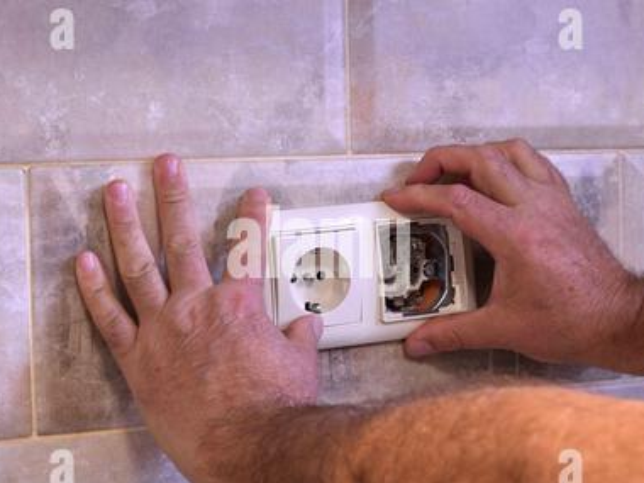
Give the depth of the white electrical socket at 365,272 relative to the camera. Answer: 95.5cm
Using depth, how far is pixel 190,21 from pixel 344,197? Answer: 16.9cm
What's the depth of pixel 344,197 in this frame? Answer: 96.1cm
How far is pixel 190,21 from where the picture was taken? Answer: 91.2cm
